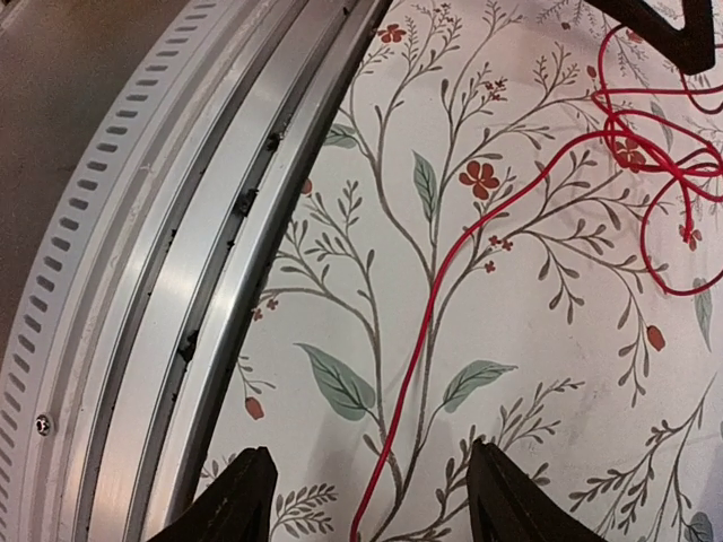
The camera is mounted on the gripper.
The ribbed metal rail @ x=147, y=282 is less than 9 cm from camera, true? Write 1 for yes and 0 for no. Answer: 0
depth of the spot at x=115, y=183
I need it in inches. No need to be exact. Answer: 6 in, roughly.
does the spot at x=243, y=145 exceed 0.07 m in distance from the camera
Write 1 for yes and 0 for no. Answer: 1
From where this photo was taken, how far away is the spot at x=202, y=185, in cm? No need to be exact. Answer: The depth is 15 cm.
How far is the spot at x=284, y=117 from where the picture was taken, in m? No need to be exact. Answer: Approximately 0.16 m.
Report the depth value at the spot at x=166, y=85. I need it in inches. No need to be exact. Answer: Estimated at 7 in.
